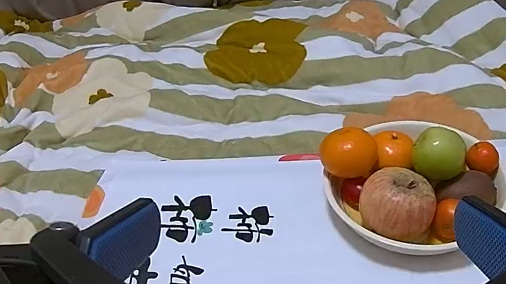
### If this photo were rotated a quarter turn clockwise, which part would the green apple at pixel 438,152 end up in, top or bottom?
bottom

### Is the strip of image to the left of the wrinkled red apple at pixel 398,203 wider than the strip to its right?
yes

